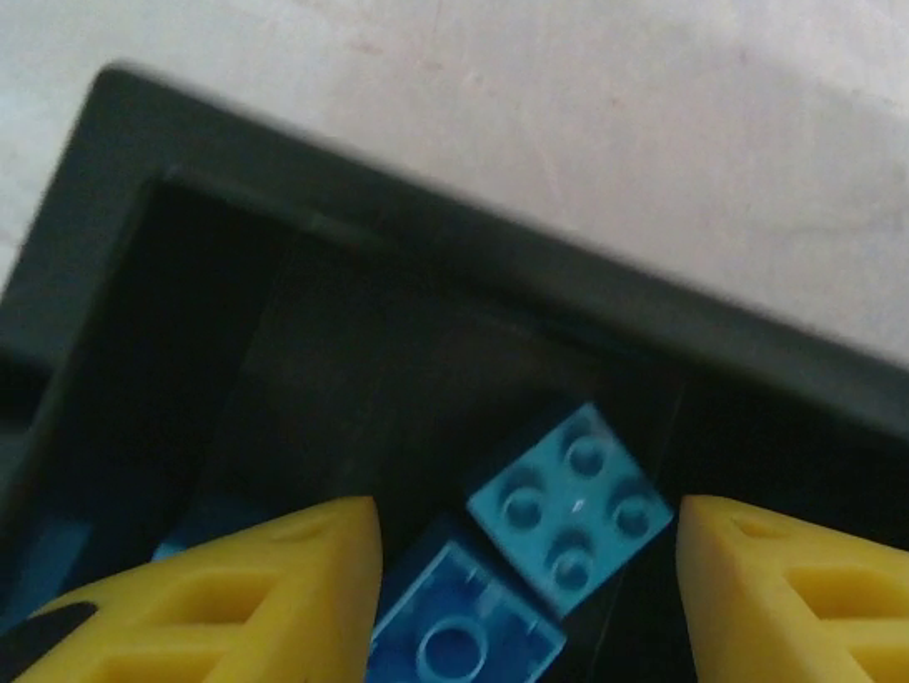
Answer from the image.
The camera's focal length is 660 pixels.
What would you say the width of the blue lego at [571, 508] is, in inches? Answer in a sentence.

Edge to edge, the blue lego at [571, 508] spans 1.2 inches.

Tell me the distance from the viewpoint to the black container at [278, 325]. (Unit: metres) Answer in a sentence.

From where the picture was taken, the black container at [278, 325] is about 0.142 metres away.

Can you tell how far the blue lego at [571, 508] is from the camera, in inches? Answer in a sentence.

From where the picture was taken, the blue lego at [571, 508] is about 5.2 inches away.

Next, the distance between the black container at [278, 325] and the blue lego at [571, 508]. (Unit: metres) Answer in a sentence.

The estimated distance from the blue lego at [571, 508] to the black container at [278, 325] is 0.074 metres.

